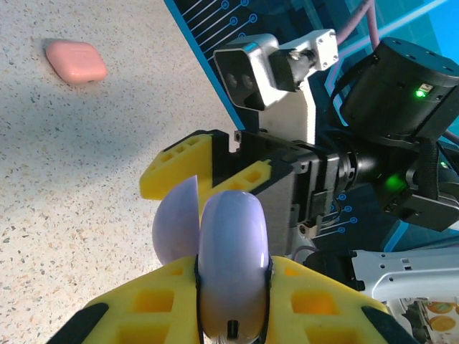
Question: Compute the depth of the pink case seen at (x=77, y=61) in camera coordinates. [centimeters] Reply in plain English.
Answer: The estimated depth of the pink case seen at (x=77, y=61) from the camera is 28.6 centimeters.

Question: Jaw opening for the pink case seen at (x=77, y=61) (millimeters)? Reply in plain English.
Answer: For the pink case seen at (x=77, y=61), the width is 55 millimeters.

